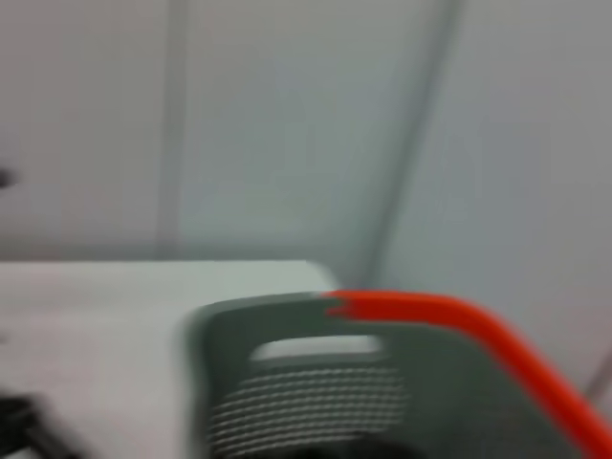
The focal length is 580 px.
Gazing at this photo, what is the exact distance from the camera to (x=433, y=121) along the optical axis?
712 mm

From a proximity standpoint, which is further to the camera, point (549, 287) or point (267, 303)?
point (549, 287)

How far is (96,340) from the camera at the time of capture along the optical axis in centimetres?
59.8

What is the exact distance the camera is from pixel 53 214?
0.682 m

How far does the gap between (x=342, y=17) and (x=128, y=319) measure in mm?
412

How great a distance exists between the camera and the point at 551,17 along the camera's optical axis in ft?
1.740

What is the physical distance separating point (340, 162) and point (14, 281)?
41.2cm

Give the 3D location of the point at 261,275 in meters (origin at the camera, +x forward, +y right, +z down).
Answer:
(0.765, -0.067, 0.057)

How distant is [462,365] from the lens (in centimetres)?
45.8

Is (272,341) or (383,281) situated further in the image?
(383,281)

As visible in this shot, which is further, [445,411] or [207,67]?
[207,67]

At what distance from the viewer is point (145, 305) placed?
2.170 ft

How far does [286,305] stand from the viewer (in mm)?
406

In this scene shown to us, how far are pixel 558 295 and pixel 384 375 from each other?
191mm

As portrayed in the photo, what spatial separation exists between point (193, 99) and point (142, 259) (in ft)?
0.739

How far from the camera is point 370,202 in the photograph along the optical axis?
2.674 feet

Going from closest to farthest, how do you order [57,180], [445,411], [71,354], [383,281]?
[445,411]
[71,354]
[57,180]
[383,281]

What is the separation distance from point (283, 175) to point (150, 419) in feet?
1.131

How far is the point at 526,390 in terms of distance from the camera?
411 mm

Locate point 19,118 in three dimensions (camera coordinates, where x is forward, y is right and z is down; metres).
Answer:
(0.611, -0.305, -0.120)

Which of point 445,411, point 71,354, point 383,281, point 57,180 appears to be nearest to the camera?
point 445,411

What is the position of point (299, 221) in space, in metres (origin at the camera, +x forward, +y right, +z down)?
(0.795, -0.017, -0.015)

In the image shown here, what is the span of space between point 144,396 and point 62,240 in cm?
25.5
